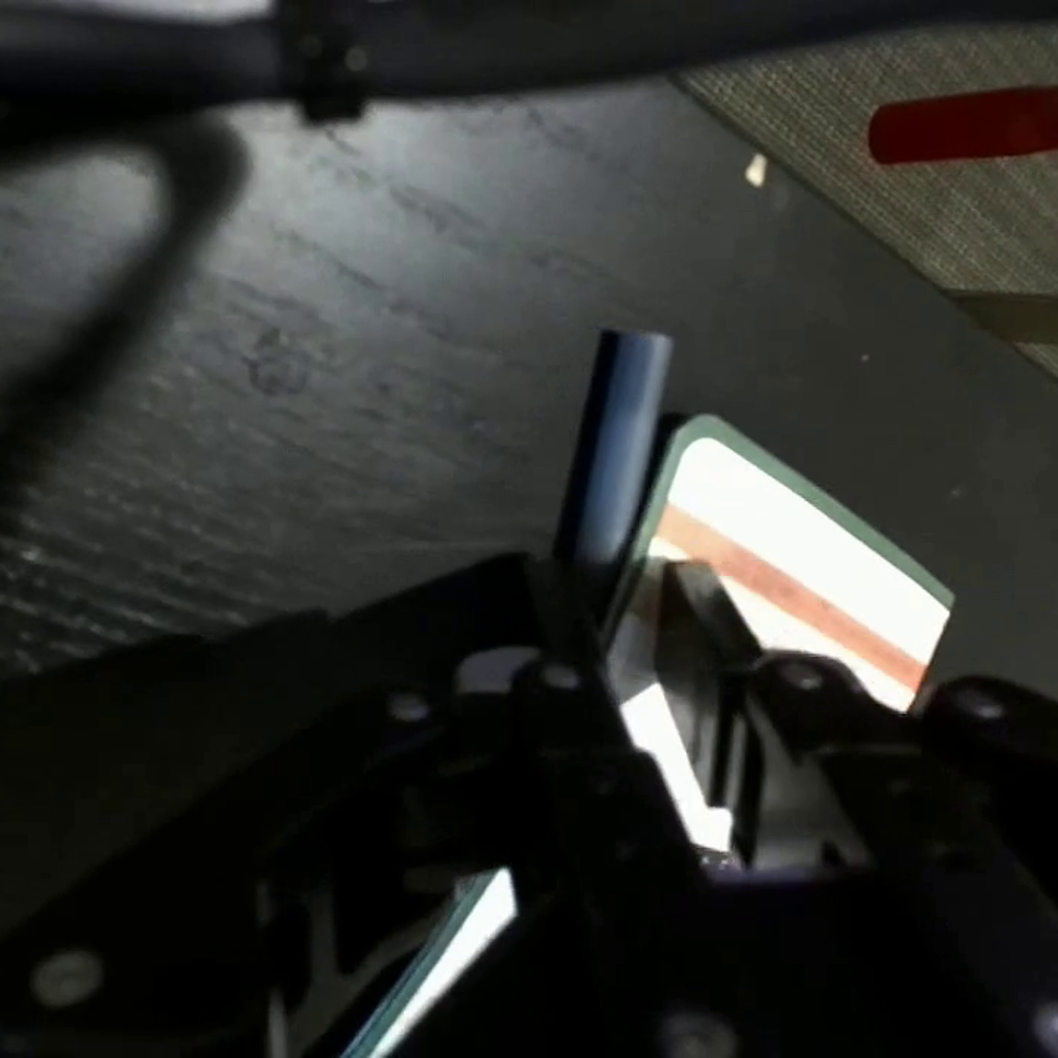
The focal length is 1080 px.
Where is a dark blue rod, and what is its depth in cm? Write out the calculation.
Location: (619, 435)
Edges: (573, 462), (647, 478)
Span in the image = √((647 - 573)² + (478 - 462)²) = 76 px
Physical span ≈ 1.2 cm
Distance = focal length × physical span / span in the image = 1080 × 1.2 / 76 = 17.1 cm
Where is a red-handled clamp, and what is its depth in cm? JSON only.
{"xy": [985, 125], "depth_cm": 35.1}
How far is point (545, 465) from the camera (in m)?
0.17
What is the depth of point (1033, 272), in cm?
124.7
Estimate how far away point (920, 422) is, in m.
0.21
